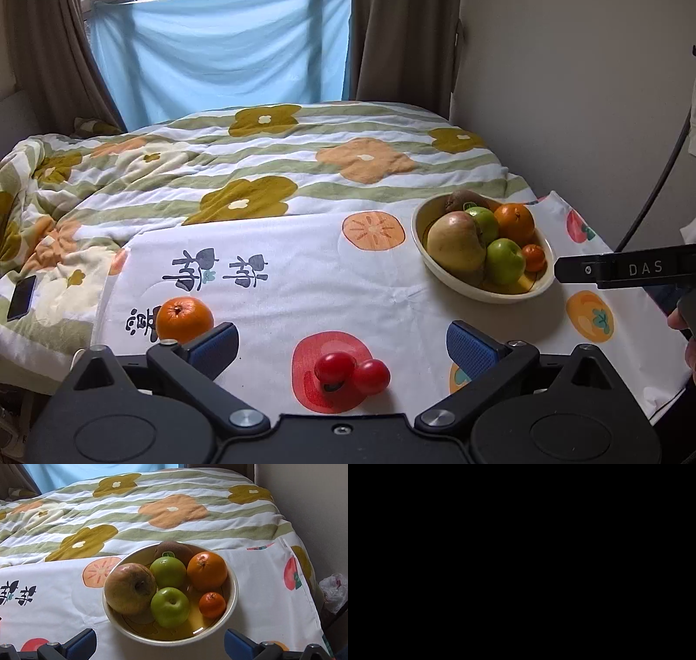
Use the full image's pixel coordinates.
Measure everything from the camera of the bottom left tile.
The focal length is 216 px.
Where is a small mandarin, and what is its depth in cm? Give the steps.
Position in the image: (212, 604)
Edges: (200, 612), (224, 598)
Span in the image = √((224 − 200)² + (612 − 598)²) = 28 px
Physical span ≈ 3.7 cm
Distance = focal length × physical span / span in the image = 216 × 3.7 / 28 = 28.5 cm
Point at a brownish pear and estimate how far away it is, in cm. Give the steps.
Position in the image: (131, 589)
Edges: (118, 612), (141, 564)
Span in the image = √((141 − 118)² + (612 − 564)²) = 53 px
Physical span ≈ 7.2 cm
Distance = focal length × physical span / span in the image = 216 × 7.2 / 53 = 29.3 cm
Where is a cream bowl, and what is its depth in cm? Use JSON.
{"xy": [234, 588], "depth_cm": 29.4}
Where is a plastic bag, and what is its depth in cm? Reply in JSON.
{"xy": [335, 590], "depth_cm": 59.2}
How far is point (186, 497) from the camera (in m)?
0.94
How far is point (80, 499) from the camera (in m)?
1.10
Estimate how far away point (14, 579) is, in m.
0.42
